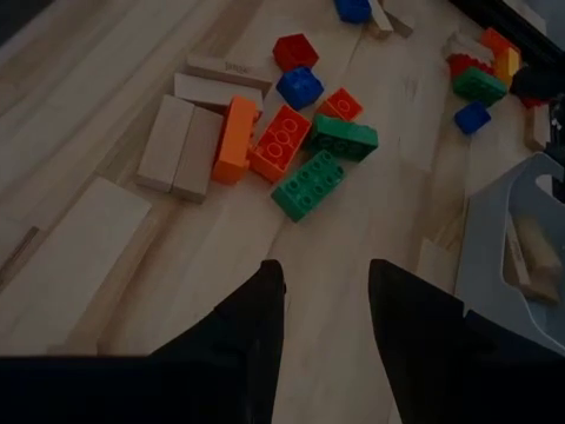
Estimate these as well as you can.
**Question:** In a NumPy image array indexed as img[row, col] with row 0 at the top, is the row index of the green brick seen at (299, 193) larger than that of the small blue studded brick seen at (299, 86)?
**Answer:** yes

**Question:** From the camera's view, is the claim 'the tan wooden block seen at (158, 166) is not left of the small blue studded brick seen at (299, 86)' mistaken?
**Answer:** yes

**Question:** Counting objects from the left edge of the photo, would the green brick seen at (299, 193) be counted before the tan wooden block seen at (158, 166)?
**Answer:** no

